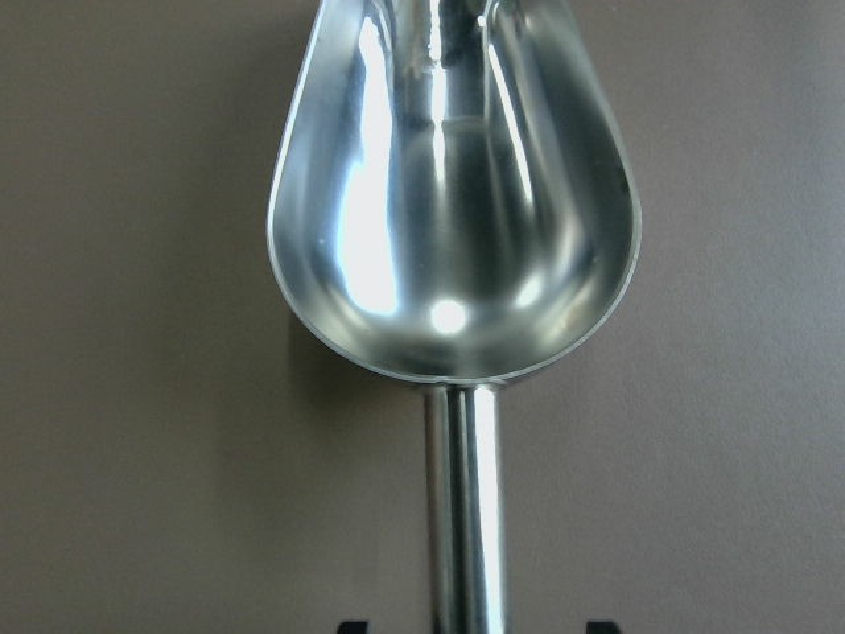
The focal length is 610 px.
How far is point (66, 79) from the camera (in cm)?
21.4
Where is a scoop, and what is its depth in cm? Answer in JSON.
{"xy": [453, 223], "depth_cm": 18.1}
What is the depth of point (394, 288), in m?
0.17
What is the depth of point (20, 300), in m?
0.20
